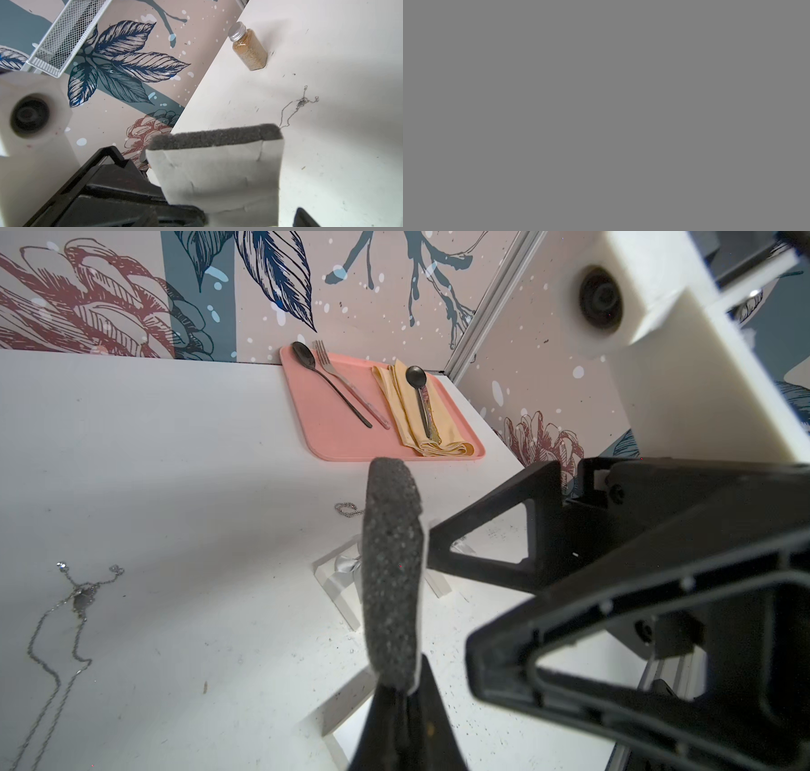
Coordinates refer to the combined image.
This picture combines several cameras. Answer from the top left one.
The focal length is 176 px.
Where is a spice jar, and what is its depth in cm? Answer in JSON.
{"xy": [248, 48], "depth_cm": 41.0}
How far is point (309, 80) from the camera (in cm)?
36.3
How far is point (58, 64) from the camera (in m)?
0.409
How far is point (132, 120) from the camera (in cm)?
58.6
